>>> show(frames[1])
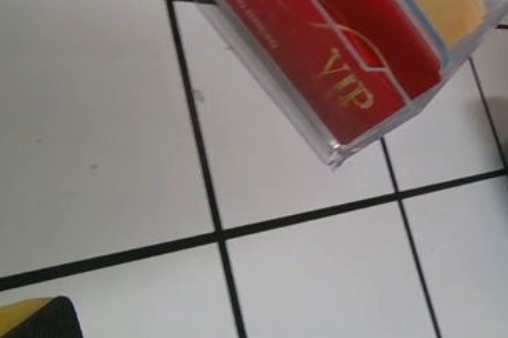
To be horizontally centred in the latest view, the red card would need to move left.
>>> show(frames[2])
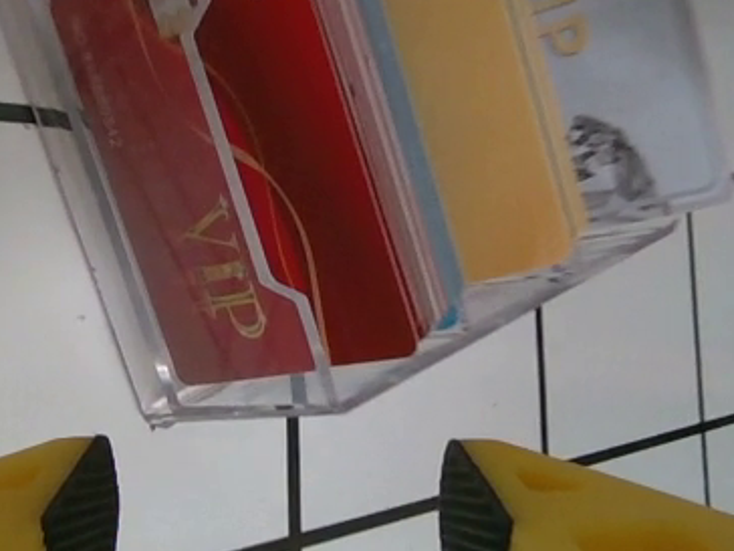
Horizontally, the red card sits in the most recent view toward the left.
